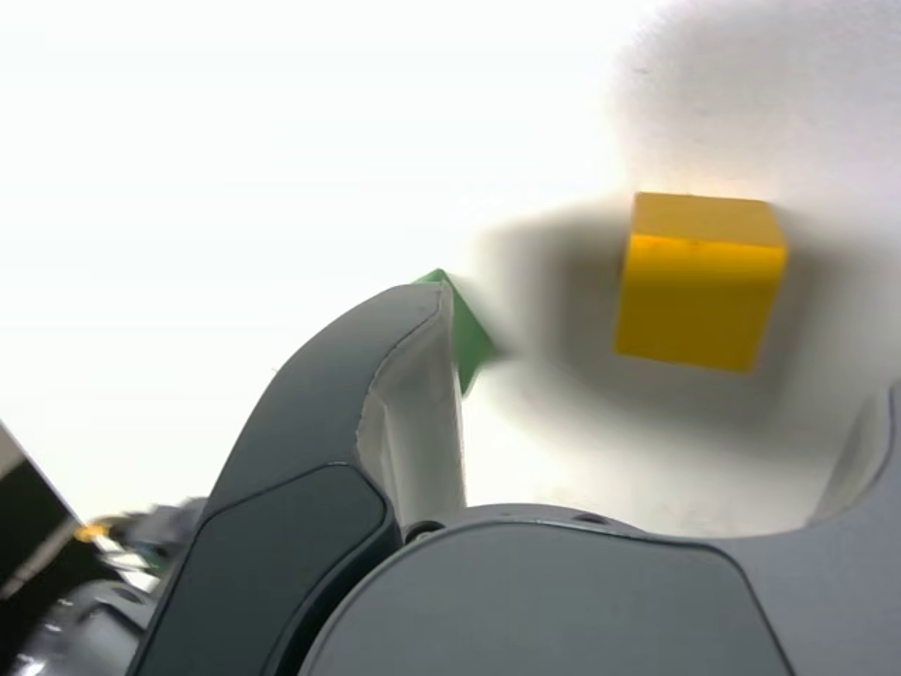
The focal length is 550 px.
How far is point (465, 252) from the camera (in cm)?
21.4
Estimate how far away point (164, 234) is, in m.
0.26
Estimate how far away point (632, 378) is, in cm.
22.0
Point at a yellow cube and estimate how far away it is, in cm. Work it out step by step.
Pixel: (706, 259)
Edges: (625, 269), (775, 290)
Apparent size = √((775 - 625)² + (290 - 269)²) = 151 px
Real size ≈ 3.8 cm
Distance = focal length · real size / apparent size = 550 · 3.8 / 151 = 13.8 cm
